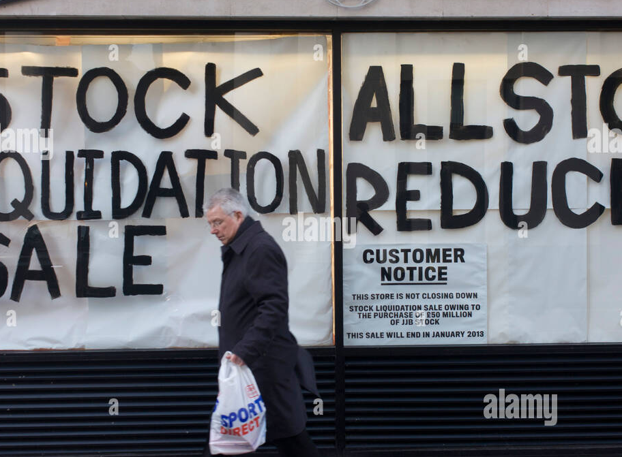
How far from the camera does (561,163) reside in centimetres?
682

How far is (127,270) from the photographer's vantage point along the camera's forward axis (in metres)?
6.69

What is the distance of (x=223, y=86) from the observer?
679 cm

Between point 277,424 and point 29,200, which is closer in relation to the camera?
point 277,424

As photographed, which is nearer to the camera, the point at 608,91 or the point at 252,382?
the point at 252,382

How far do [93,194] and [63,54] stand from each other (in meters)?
1.10

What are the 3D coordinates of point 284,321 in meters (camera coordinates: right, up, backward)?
(-0.16, -0.55, -5.02)

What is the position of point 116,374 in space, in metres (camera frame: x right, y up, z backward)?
(-1.49, -1.12, -6.57)

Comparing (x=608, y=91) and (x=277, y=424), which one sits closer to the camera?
(x=277, y=424)

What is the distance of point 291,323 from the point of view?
22.2 feet

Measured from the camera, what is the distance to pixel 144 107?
6.76 m

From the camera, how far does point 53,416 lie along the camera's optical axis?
6.51m

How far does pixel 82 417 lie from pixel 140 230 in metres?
1.49

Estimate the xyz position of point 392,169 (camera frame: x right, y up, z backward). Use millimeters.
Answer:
(643, 461, -6814)

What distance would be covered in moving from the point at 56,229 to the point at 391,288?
2.64 m

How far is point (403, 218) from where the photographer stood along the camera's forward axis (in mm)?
6783

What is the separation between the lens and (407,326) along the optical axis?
673 centimetres

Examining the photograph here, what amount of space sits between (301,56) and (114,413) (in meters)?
3.12

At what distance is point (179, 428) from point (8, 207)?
215 cm

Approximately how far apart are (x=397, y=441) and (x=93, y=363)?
2.42 metres

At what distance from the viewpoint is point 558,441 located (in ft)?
21.8
